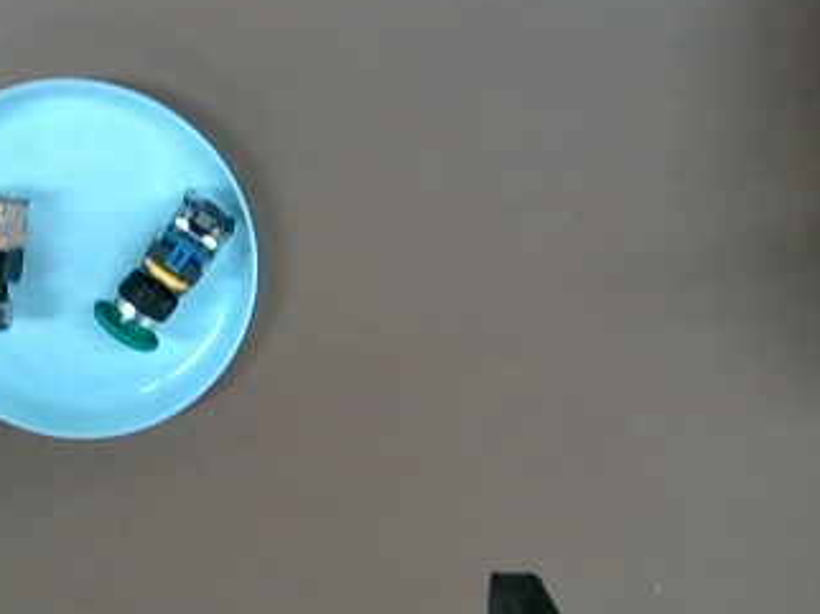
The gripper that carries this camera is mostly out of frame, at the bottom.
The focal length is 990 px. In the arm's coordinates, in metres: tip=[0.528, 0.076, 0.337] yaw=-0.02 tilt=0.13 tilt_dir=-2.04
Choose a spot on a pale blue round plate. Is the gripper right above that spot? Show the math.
Pale blue round plate: pixel (100, 159)
Going straight down, the gripper lands at: (283, 206)
Gap right in the image ≈ -0.092 m
Gap up in the image ≈ 0.026 m
Image right, in the arm's axes = (cos(yaw), sin(yaw)) = (cos(-0.02), sin(-0.02)) = (1.000, -0.020)
Image up, in the arm's axes = (-sin(yaw), cos(yaw)) = (0.020, 1.000)
Move = gap right × image right + gap up × image up = -0.092 × (1.000, -0.020) + 0.026 × (0.020, 1.000) = (-0.091, 0.028) m
Goal = tip + move = (0.528, 0.076) + (-0.091, 0.028) = (0.437, 0.104) m
Length of the move = √((-0.091)² + 0.028²) = 0.095 m
Lined up (within 0.02 m)? 0.095 ≥ 0.02, so no
